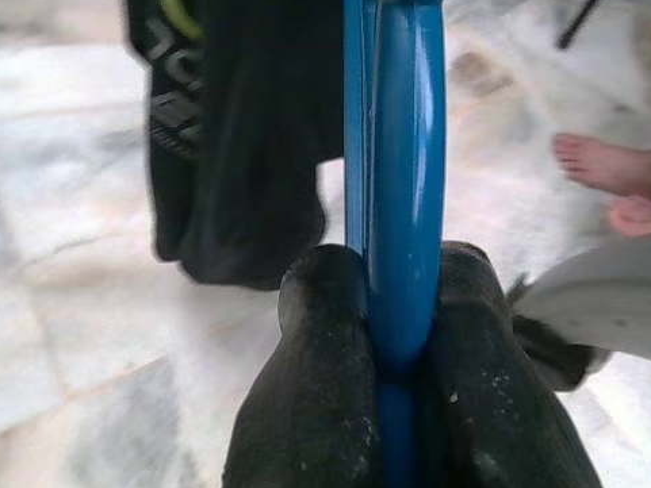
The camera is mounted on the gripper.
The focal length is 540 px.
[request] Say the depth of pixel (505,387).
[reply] 60 millimetres
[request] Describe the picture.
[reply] Two dark gripper fingers hold a glossy blue object above a pale marbled floor, with black fabric hanging at the upper left and a person's bare foot at the right.
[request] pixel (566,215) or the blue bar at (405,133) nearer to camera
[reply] The blue bar at (405,133)
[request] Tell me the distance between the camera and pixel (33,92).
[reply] 849 millimetres
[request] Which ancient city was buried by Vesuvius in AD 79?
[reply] Pompeii
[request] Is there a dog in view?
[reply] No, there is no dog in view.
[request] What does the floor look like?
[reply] The floor is pale and marbled, with white, grey and tan patches.
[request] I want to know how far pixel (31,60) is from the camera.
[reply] 866 millimetres
